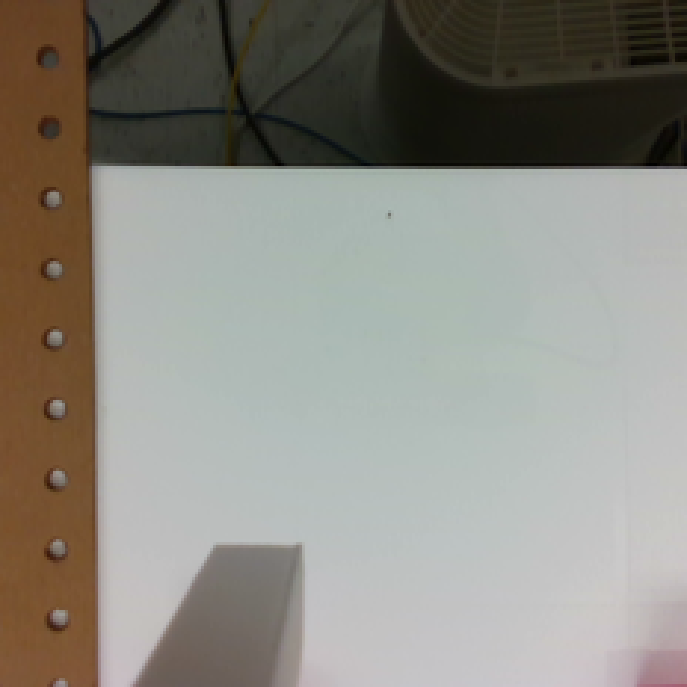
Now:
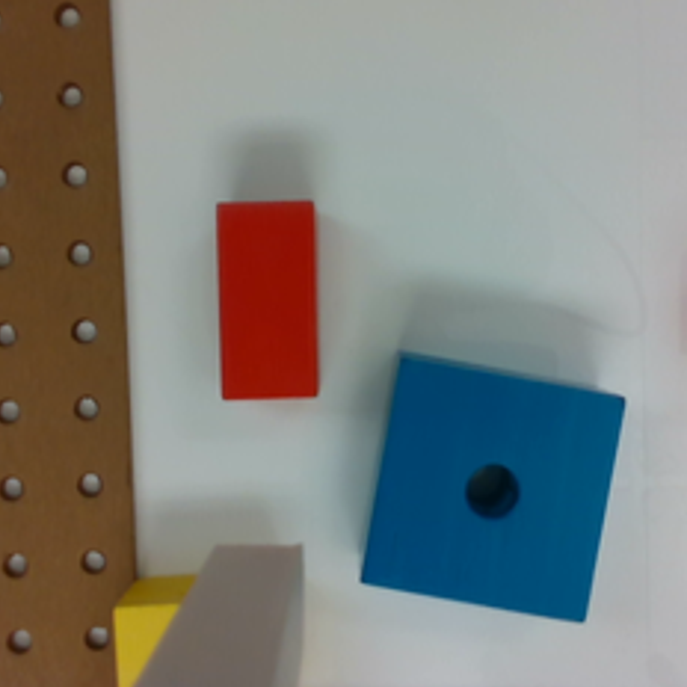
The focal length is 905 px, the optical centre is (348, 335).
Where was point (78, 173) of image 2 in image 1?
[61, 614]
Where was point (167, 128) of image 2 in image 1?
[141, 576]
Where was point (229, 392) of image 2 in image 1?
out of view
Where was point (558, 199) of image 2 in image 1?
[488, 644]
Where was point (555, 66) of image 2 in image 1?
[485, 526]
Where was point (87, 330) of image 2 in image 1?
out of view
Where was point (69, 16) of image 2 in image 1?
[58, 475]
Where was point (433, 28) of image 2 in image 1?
[379, 490]
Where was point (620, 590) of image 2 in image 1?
out of view
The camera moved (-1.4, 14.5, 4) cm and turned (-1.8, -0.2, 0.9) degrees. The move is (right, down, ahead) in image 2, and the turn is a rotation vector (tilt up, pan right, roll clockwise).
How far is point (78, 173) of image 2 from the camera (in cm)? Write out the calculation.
Same point in image 1: (61, 614)
Lens distortion: small
With the camera's turn undone = (61, 614) rotated by (1.8, 0.2, -0.9) degrees = (71, 587)
Disparity in y = 587 - 173 = 414 px
Pixels from centre = 587 - 335 = 252 px
Depth = (focal length · move down - pixels from centre · move ahead) / disparity = (905 · 14.5 - 252 · 4) / 414 = (13122.5 - 1008) / 414 = 12114.5 / 414 = 29.3 cm
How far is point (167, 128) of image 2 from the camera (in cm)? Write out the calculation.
Same point in image 1: (141, 576)
Lens distortion: small
With the camera's turn undone = (141, 576) rotated by (1.8, 0.2, -0.9) degrees = (149, 549)
Disparity in y = 549 - 128 = 421 px
Pixels from centre = 549 - 335 = 214 px
Depth = (focal length · move down - pixels from centre · move ahead) / disparity = (905 · 14.5 - 214 · 4) / 421 = (13122.5 - 856) / 421 = 12266.5 / 421 = 29.1 cm
